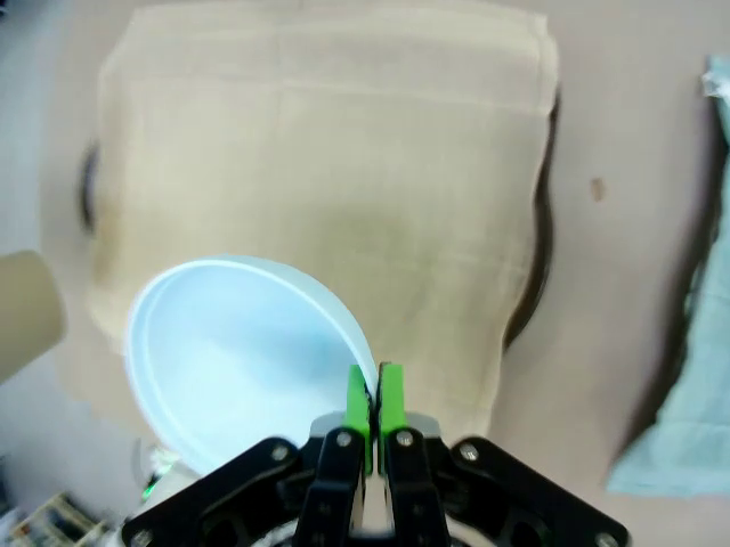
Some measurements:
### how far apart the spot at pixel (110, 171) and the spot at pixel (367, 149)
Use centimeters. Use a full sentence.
The real-world distance between the spot at pixel (110, 171) and the spot at pixel (367, 149) is approximately 26.6 cm.

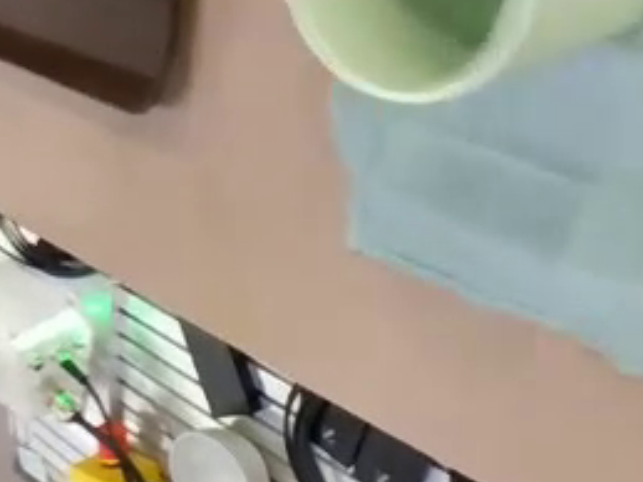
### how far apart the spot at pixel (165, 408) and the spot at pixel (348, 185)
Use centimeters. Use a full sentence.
The real-world distance between the spot at pixel (165, 408) and the spot at pixel (348, 185) is approximately 50.6 cm.

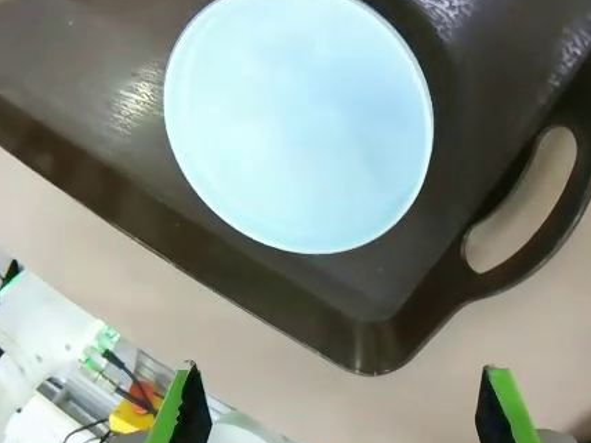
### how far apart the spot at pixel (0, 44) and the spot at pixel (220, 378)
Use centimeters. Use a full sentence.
The real-world distance between the spot at pixel (0, 44) and the spot at pixel (220, 378) is approximately 31.7 cm.

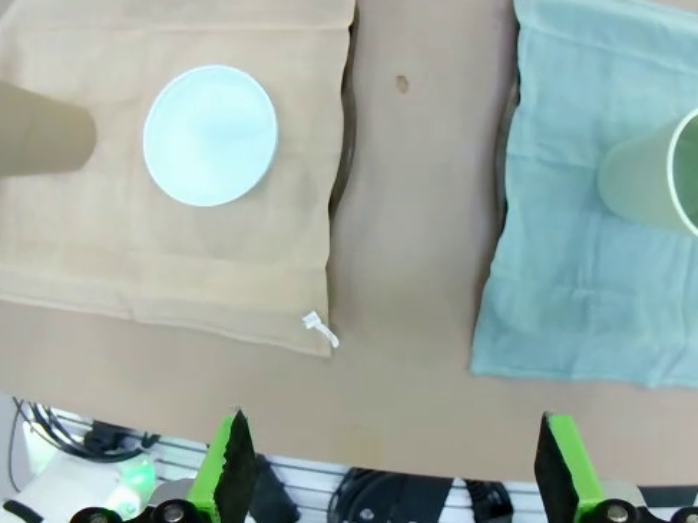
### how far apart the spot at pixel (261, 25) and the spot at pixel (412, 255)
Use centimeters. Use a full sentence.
The real-world distance between the spot at pixel (261, 25) and the spot at pixel (412, 255) is approximately 24.6 cm.

